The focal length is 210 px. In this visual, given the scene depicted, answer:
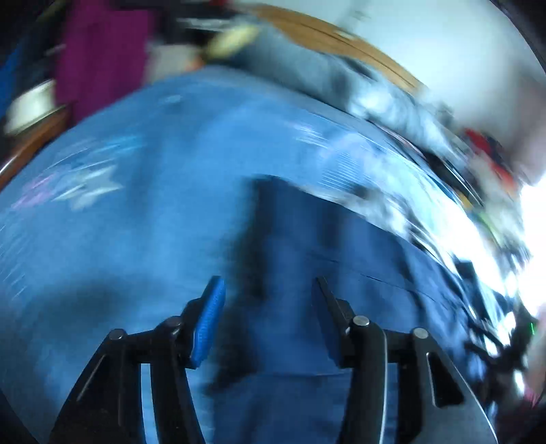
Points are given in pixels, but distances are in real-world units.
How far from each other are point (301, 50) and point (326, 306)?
3.992 feet

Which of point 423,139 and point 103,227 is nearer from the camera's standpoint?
point 103,227

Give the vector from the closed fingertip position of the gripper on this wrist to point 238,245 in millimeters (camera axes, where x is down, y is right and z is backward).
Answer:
(-18, -30, -67)

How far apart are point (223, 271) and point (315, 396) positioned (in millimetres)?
128

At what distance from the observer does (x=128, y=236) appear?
160 millimetres

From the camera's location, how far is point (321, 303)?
0.307ft

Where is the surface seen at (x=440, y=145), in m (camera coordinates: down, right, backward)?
(-0.595, 1.227, -1.090)

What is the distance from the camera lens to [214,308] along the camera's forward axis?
3.51 inches

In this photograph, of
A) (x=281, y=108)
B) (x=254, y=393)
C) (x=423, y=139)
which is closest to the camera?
(x=254, y=393)

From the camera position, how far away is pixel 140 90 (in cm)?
39.5

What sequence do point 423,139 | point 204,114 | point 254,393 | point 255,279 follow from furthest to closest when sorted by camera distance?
point 423,139 > point 204,114 > point 255,279 > point 254,393

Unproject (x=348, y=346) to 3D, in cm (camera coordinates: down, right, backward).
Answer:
(4.3, 2.8, -6.5)

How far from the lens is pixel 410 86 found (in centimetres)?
126.4

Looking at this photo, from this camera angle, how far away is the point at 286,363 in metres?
0.132

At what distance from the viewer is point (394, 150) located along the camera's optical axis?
0.725m

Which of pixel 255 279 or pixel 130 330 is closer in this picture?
pixel 130 330

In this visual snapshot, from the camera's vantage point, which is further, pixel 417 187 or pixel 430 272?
pixel 417 187

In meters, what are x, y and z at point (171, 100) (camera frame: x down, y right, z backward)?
(-0.275, -0.216, -0.366)

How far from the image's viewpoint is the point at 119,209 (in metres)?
0.172

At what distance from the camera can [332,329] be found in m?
0.076

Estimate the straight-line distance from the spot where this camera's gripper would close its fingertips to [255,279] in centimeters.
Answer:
4.9

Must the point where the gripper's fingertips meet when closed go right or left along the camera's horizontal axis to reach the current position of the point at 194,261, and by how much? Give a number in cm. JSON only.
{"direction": "left", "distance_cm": 6.6}

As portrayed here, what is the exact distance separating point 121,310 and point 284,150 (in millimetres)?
342

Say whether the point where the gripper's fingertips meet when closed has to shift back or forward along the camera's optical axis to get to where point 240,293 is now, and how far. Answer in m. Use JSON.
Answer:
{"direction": "forward", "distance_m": 0.035}

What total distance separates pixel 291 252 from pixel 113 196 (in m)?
0.194

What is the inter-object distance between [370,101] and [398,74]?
832 mm

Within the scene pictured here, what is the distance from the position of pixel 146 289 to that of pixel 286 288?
0.369 ft
